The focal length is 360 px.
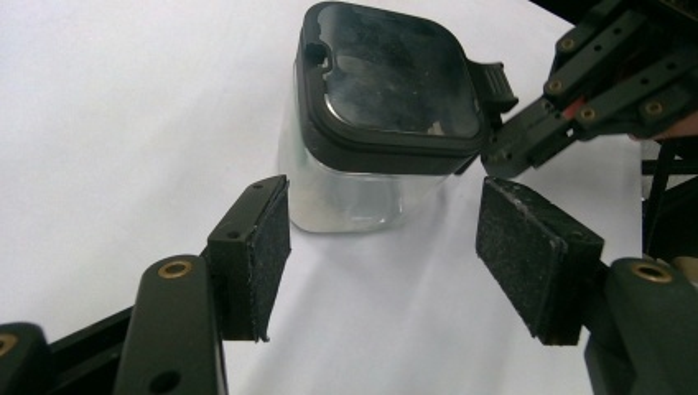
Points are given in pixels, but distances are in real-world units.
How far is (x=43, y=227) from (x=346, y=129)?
0.476ft

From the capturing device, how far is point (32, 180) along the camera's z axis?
166mm

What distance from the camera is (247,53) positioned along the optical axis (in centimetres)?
23.6

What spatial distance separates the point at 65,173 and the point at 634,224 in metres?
0.366

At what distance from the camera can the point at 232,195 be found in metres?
0.189

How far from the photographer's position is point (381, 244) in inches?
7.83

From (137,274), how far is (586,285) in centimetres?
16.9

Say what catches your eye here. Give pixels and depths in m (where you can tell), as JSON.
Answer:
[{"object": "lid", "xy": [395, 74], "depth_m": 0.142}, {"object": "latch", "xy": [493, 81]}, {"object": "jar", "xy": [371, 165], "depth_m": 0.133}]

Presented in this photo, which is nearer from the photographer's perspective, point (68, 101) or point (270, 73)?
point (68, 101)

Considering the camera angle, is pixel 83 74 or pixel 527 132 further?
pixel 83 74

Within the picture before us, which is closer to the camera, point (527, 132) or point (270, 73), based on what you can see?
point (527, 132)

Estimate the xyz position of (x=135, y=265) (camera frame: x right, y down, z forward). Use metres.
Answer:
(-0.096, 0.031, 0.161)

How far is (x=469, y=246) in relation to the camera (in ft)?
0.702

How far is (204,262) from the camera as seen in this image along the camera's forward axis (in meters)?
0.071

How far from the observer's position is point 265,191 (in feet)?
0.306

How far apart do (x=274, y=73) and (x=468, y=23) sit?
0.628 feet

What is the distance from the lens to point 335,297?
179 mm

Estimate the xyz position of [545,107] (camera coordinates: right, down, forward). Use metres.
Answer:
(0.094, -0.042, 0.167)
